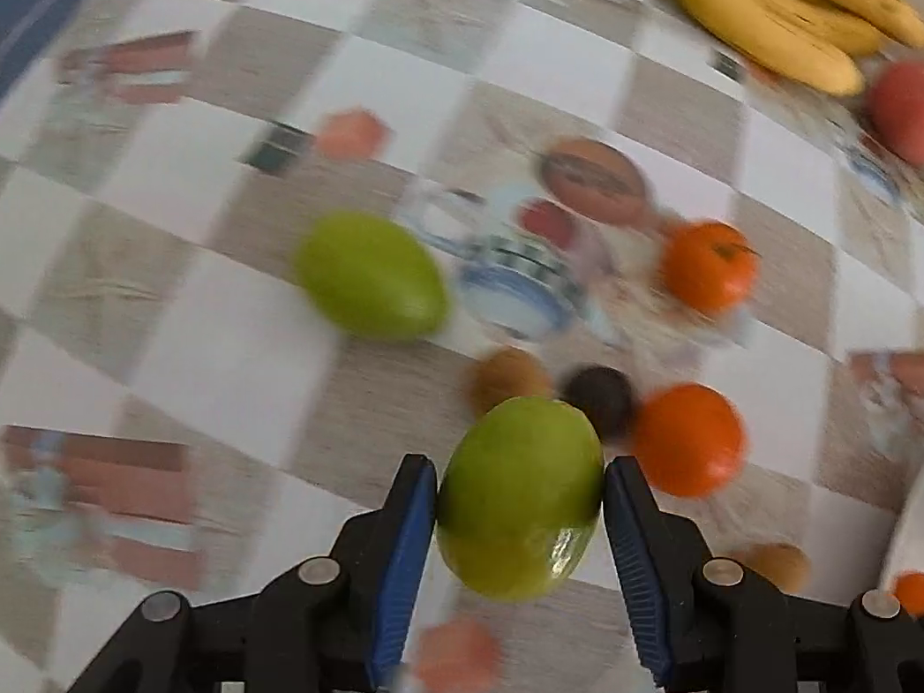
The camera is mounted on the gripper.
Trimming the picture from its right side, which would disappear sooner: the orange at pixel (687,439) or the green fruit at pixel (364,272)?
the orange
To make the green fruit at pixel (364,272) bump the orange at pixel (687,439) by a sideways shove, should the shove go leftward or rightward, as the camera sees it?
rightward
